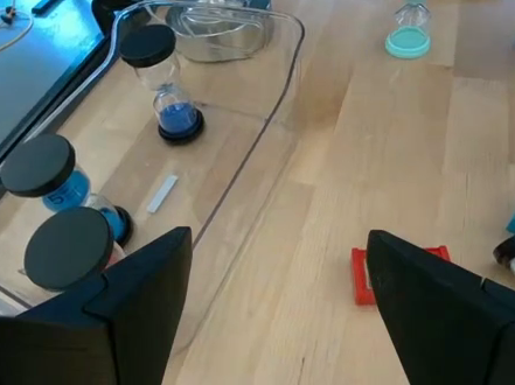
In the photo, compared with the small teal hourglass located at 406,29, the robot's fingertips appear lower.
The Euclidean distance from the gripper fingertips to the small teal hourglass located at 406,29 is 35.3 cm.
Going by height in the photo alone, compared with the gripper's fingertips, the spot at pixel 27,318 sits lower.
